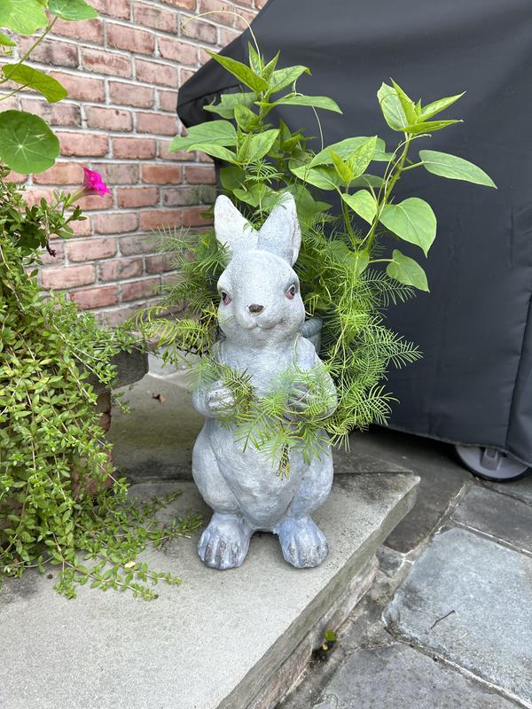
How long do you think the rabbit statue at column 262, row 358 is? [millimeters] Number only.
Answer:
437
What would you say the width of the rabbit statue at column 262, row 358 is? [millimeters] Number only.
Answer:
168
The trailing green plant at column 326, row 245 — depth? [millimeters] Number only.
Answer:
946
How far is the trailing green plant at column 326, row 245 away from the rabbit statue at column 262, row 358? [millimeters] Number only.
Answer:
204
